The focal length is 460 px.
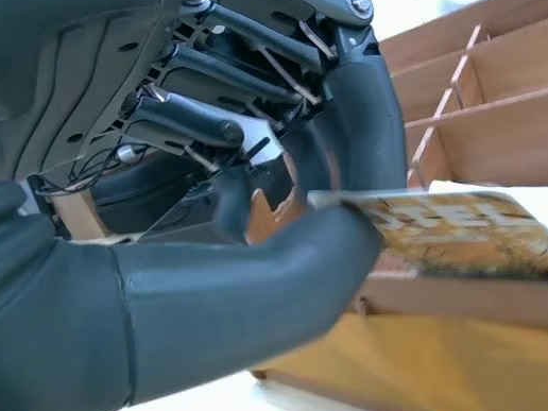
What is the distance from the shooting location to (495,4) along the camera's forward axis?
0.698 ft

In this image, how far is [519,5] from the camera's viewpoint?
205 mm

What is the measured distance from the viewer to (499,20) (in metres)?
0.21

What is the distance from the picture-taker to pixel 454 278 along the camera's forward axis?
0.400 feet

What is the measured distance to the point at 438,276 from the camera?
4.98 inches

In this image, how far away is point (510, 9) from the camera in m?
0.21
